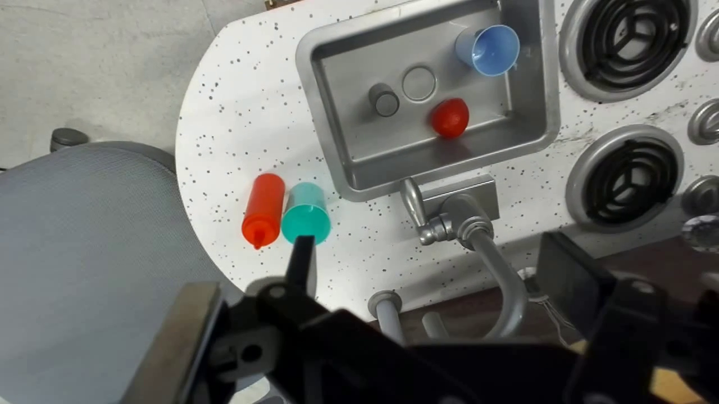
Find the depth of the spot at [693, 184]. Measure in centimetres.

It's about 48.6 centimetres away.

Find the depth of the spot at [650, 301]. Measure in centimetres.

It's about 10.1 centimetres away.

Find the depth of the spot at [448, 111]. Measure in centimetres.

It's about 46.6 centimetres away.

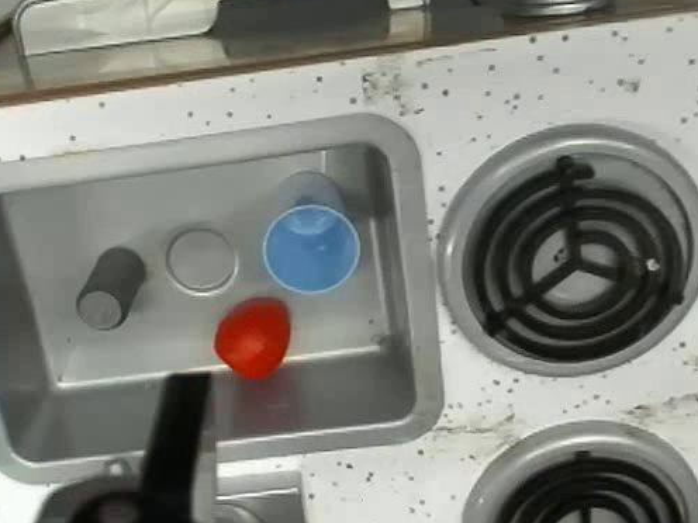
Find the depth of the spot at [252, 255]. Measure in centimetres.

It's about 58.9 centimetres away.

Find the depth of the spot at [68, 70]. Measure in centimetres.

It's about 54.4 centimetres away.

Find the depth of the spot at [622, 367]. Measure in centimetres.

It's about 54.5 centimetres away.

